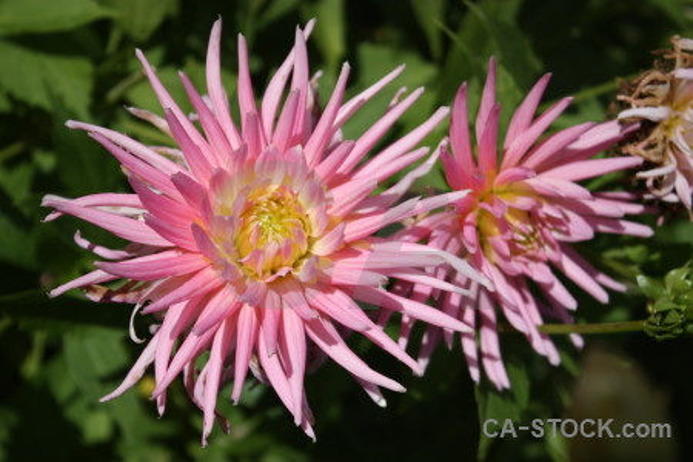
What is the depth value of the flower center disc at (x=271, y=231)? 0.323 m.
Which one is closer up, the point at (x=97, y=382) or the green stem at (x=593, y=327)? The green stem at (x=593, y=327).
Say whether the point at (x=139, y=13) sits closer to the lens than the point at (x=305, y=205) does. No.
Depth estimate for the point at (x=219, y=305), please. 0.304 m.
